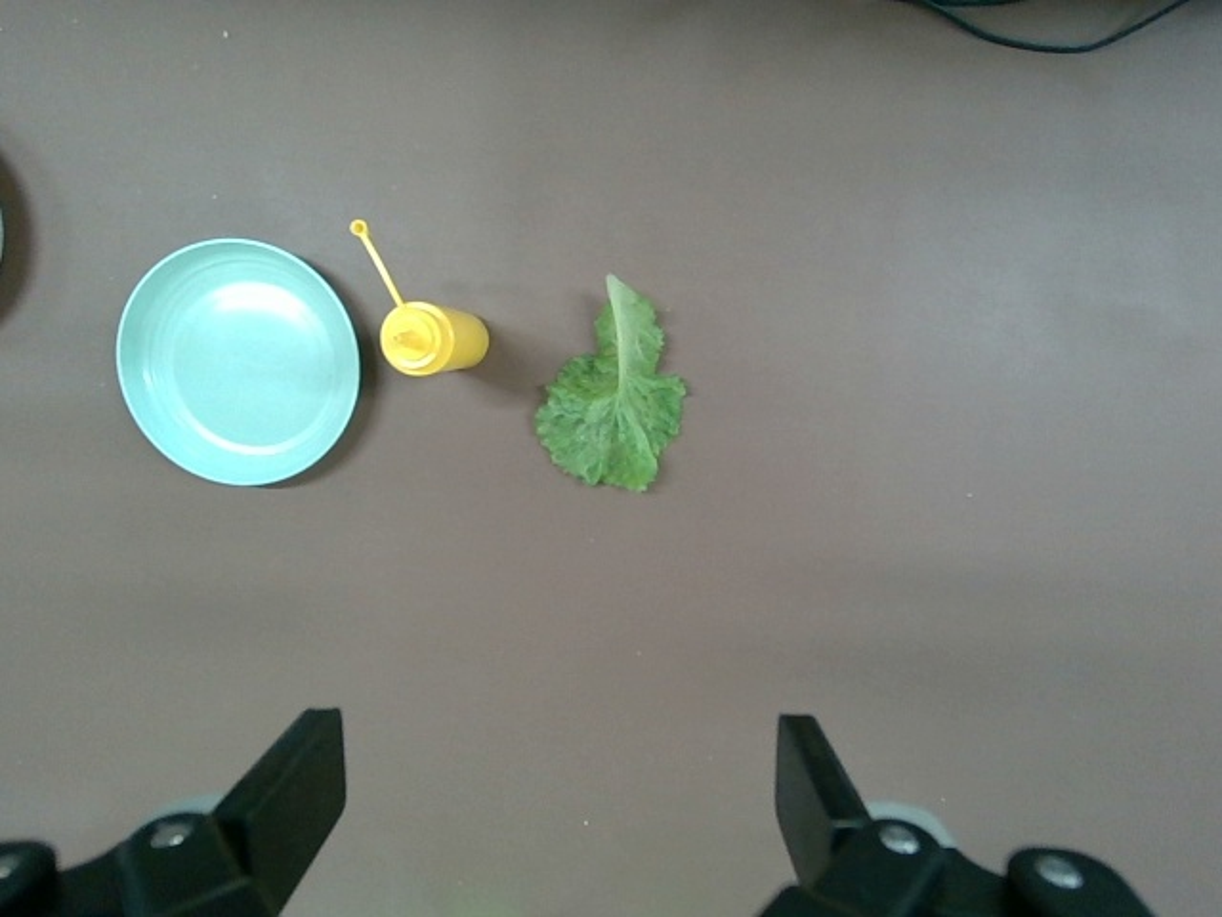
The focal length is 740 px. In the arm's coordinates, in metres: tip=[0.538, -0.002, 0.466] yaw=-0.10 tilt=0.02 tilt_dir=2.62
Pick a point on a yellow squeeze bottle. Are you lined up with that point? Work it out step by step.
Yellow squeeze bottle: pixel (430, 339)
Where the gripper would land: (608, 474)
Error right in the image ≈ -0.108 m
Error up in the image ≈ 0.106 m
Image right, in the arm's axes = (cos(yaw), sin(yaw)) = (cos(-0.10), sin(-0.10)) = (0.995, -0.100)
Image up, in the arm's axes = (-sin(yaw), cos(yaw)) = (0.100, 0.995)
Move = error right × image right + error up × image up = -0.108 × (0.995, -0.100) + 0.106 × (0.100, 0.995) = (-0.097, 0.116) m
New position = tip + move = (0.538, -0.002) + (-0.097, 0.116) = (0.441, 0.114) m
Length of the move = √((-0.097)² + 0.116²) = 0.151 m
Lined up (within 0.02 m)? 0.151 ≥ 0.02, so no
